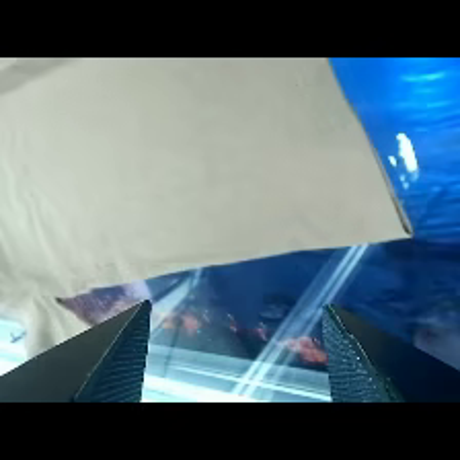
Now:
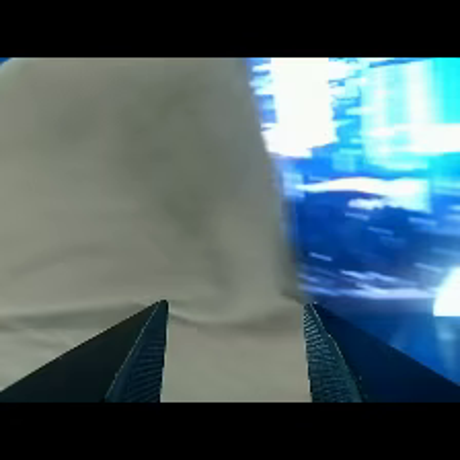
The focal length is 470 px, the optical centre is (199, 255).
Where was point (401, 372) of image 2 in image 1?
on the gripper
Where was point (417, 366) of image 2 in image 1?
on the gripper
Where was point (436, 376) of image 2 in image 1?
on the gripper
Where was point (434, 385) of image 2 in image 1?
on the gripper
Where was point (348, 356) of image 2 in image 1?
on the gripper
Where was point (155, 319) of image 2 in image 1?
on the gripper
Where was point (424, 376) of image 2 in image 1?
on the gripper
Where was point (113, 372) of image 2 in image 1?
on the gripper
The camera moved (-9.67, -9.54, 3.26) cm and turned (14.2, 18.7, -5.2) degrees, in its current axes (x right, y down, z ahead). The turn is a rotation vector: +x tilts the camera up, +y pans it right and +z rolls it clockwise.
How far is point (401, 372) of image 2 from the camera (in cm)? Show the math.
Same point in image 1: it moves with the camera, so can't triangulate
Depth by eye ≈ 11.7 cm
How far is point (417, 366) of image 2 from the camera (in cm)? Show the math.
Same point in image 1: it moves with the camera, so can't triangulate
Depth by eye ≈ 12.1 cm
